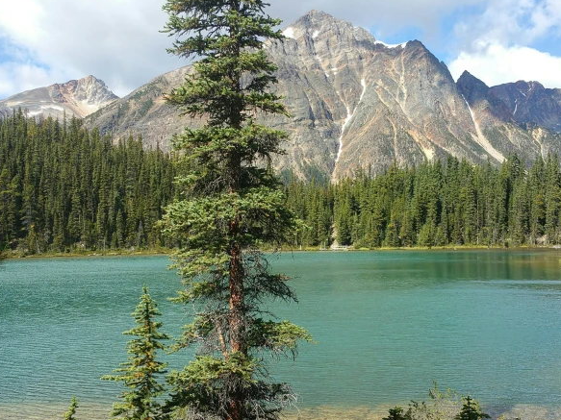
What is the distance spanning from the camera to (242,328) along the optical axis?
13373 millimetres

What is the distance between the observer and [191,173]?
13740 millimetres

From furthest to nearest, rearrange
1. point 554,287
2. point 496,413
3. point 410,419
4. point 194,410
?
point 554,287 > point 496,413 > point 410,419 > point 194,410

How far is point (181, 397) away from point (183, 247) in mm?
3933

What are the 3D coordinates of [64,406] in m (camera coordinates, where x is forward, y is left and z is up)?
(24.55, 10.47, -9.55)

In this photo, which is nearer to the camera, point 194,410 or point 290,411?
point 194,410

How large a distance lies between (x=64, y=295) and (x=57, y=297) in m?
1.48

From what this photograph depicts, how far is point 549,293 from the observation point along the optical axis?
54.6 m

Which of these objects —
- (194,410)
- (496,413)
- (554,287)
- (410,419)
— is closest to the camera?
(194,410)

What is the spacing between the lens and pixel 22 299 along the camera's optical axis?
59342 millimetres

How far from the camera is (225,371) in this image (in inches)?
501

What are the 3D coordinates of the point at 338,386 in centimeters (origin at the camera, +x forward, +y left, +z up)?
(2635, -313, -954)

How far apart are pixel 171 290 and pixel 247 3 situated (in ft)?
170

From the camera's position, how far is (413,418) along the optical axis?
18.4 m

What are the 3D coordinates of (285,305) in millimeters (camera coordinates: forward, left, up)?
(50281, -532, -9757)

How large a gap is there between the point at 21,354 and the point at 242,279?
2838cm

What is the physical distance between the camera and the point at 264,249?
1431cm

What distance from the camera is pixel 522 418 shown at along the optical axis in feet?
68.7

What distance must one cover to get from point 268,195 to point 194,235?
2.24 m

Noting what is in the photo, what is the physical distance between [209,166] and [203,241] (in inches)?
83.0

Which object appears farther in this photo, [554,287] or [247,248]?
[554,287]

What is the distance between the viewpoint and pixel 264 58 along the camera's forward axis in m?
13.6
